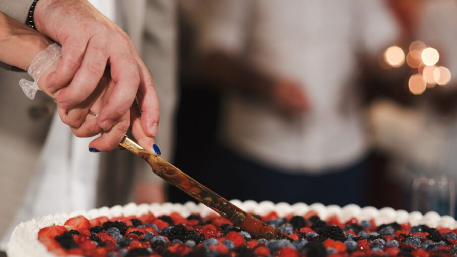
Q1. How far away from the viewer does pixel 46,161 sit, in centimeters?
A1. about 120.4 cm

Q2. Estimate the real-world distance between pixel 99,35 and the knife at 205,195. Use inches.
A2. about 8.1 in

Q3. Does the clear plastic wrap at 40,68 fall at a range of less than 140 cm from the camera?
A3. yes

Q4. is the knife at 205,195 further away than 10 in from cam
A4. yes

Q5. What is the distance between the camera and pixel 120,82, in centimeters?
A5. about 78.3 cm

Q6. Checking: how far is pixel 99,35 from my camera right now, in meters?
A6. about 0.786 m

